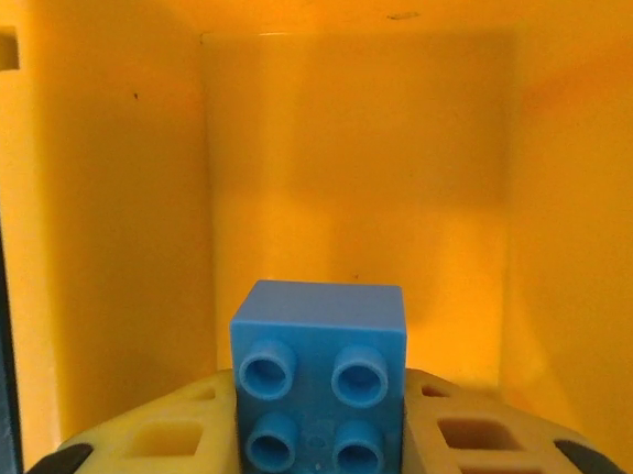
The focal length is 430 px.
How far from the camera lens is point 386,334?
0.241 ft

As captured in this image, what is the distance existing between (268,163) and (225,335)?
0.060m

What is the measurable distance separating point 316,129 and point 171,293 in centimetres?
6.6

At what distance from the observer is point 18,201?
0.070m

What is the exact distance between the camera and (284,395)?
78 millimetres

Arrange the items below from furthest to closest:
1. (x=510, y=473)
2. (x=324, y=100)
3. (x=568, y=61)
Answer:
(x=324, y=100), (x=568, y=61), (x=510, y=473)

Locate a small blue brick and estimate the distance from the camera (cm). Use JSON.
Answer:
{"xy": [318, 393], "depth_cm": 7.7}

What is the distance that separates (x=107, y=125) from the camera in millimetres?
87

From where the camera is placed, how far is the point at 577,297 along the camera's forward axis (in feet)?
0.355

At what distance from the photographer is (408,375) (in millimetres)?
86

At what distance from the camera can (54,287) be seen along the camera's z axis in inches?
2.91

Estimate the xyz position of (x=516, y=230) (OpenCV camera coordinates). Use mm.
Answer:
(61, -2, 132)

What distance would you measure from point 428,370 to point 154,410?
0.321 feet

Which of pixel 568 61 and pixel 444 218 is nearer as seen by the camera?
pixel 568 61

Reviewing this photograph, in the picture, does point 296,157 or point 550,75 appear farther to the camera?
point 296,157

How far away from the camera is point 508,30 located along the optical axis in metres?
0.126

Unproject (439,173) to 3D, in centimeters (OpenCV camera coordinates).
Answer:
(3.8, -2.0, 13.5)

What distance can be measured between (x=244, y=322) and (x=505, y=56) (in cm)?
11.0
